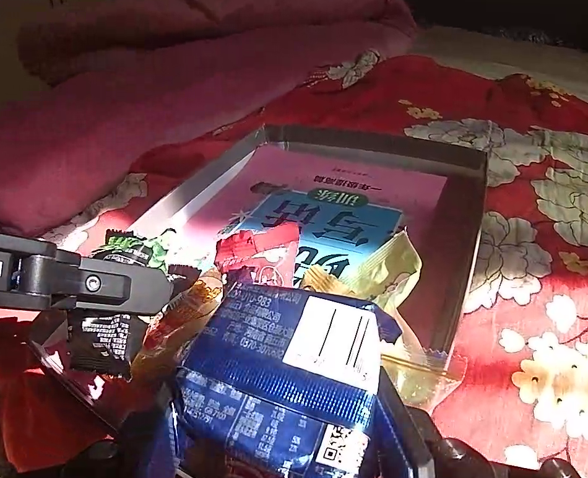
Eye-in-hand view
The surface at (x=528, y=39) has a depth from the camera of 1.299m.
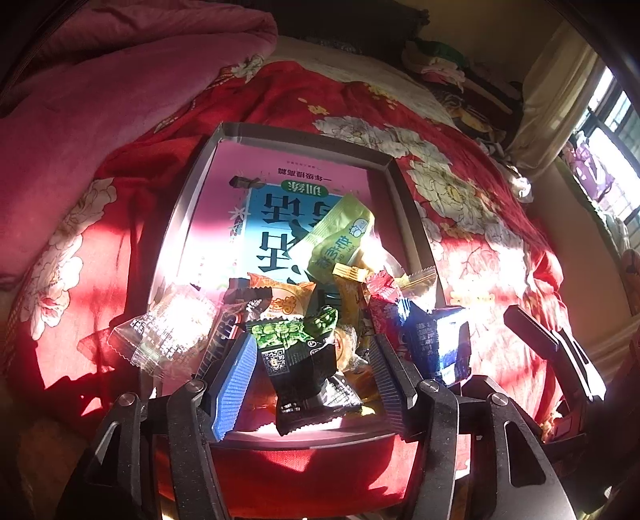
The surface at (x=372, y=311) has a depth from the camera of 0.157m.
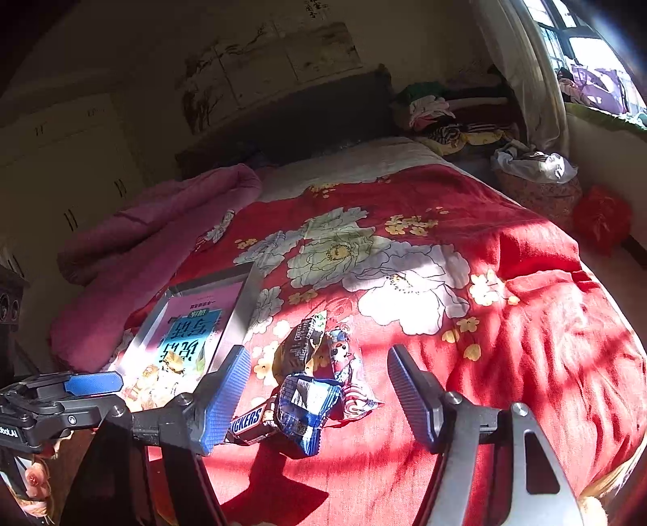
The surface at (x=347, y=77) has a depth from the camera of 1.534m.
